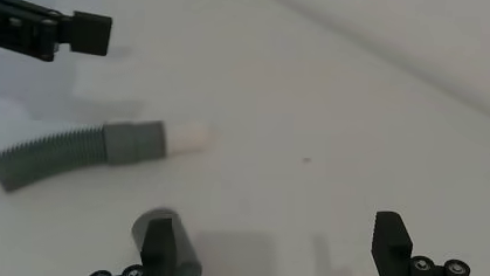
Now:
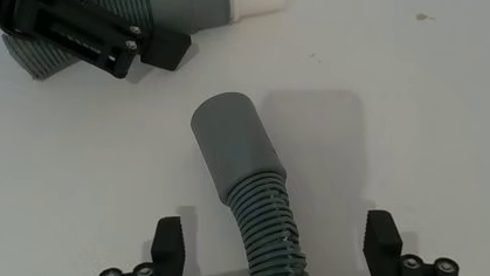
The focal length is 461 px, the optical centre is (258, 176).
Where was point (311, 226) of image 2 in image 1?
out of view
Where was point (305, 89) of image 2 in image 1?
[218, 208]
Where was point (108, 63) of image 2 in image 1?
moved
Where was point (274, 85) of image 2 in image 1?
[195, 204]
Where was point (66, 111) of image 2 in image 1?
[28, 217]
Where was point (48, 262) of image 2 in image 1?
out of view
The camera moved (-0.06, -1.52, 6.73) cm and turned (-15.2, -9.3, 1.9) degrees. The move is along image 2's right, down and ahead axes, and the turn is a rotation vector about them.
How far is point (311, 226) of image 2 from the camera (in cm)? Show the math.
In image 1: out of view, so can't triangulate
Estimated depth ≈ 17.8 cm
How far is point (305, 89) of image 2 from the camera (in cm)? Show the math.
In image 1: (218, 208)
Lens distortion: small
Without the rotation = (218, 208) rotated by (15.2, 9.3, -1.9) degrees = (292, 84)
Shift in x = 292 - 305 = -13 px
Pixels from centre = 292 - 258 = 34 px
Depth = (focal length · move right - pixels from centre · move ahead) / shift = (461 · (-0.06) - 34 · 6.73) / (-13) = (-27.66 - 228.82) / (-13) = -256.48 / (-13) = 19.7 cm
